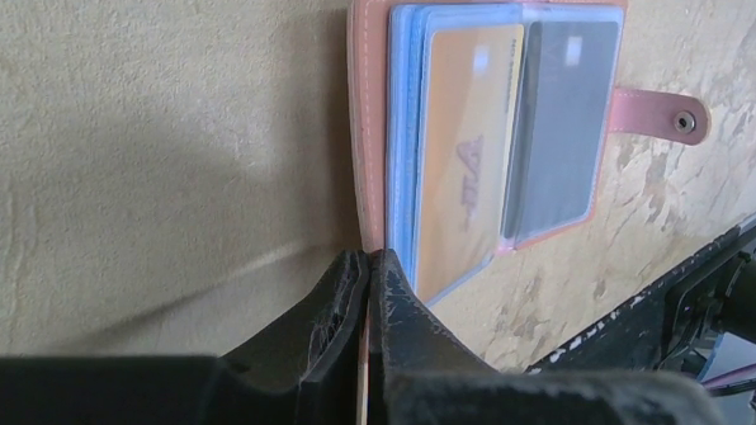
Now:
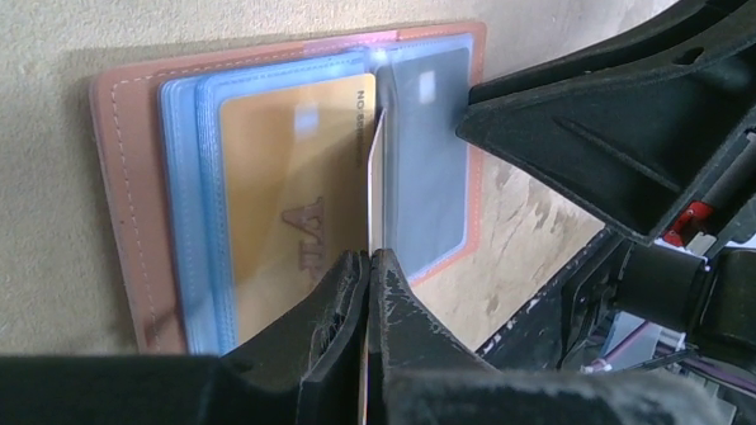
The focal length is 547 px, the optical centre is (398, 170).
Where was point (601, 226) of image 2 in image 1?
[711, 239]
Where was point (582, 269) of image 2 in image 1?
[688, 278]
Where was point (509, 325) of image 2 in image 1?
[612, 315]
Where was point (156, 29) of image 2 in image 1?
out of view
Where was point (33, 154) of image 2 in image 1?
[275, 38]
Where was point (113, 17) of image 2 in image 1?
out of view
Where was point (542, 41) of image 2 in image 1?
[674, 30]
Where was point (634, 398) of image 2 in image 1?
on the gripper
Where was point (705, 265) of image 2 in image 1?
out of view
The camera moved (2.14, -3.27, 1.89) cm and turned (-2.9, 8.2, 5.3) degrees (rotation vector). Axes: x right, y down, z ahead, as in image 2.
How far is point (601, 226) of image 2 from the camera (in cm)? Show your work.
Match in image 1: (711, 239)
Lens distortion: small
Without the rotation = (711, 239) rotated by (2.9, -8.2, -5.3) degrees = (617, 184)
Shift in y = 184 − 226 = -42 px
Pixels from centre = 184 − 170 = 14 px
Depth = (focal length × move down − pixels from centre × move ahead) / shift = (547 × (-3.27) − 14 × 1.89) / (-42) = (-1788.69 − 26.46) / (-42) = -1815.15 / (-42) = 43.2 cm
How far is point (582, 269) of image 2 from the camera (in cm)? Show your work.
Match in image 1: (688, 278)
Lens distortion: small
Without the rotation = (688, 278) rotated by (2.9, -8.2, -5.3) degrees = (599, 222)
Shift in y = 222 − 269 = -47 px
Pixels from centre = 222 − 170 = 52 px
Depth = (focal length × move down − pixels from centre × move ahead) / shift = (547 × (-3.27) − 52 × 1.89) / (-47) = (-1788.69 − 98.28) / (-47) = -1886.97 / (-47) = 40.1 cm
